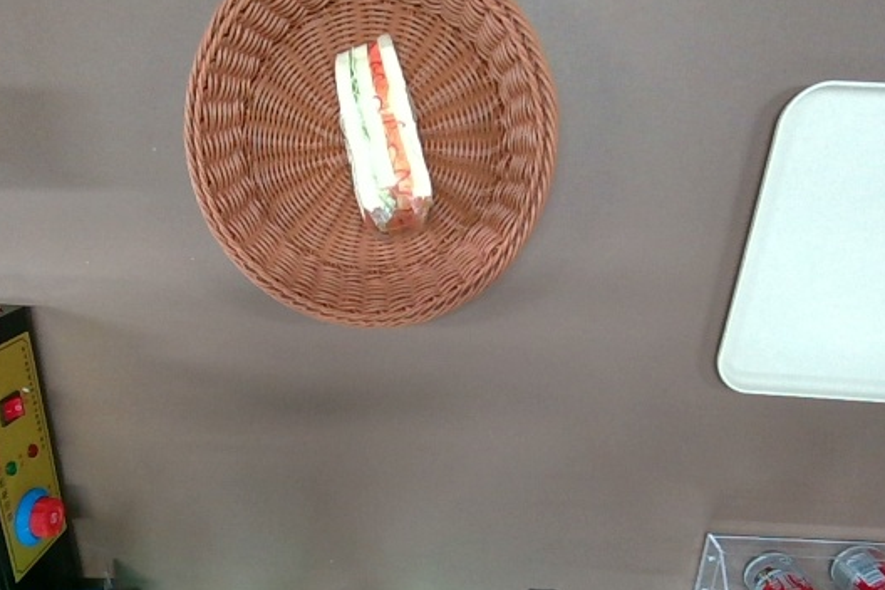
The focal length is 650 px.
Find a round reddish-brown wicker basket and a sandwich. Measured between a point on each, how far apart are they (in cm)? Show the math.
Round reddish-brown wicker basket: at (250, 181), depth ≈ 56.7 cm
Sandwich: at (381, 134), depth ≈ 46.8 cm
Offset in the image plane ≈ 11.5 cm
Depth offset = 56.7 − 46.8 = 9.9 cm
Distance = √(offset in the image plane² + depth offset²) = √(11.5² + 9.9²) = 15.2 cm
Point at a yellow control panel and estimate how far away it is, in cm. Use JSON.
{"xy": [17, 466], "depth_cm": 62.6}
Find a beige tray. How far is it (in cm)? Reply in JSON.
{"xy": [837, 232], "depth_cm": 55.4}
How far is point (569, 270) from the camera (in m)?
0.587
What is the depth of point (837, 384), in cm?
60.6
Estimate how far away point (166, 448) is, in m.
0.695
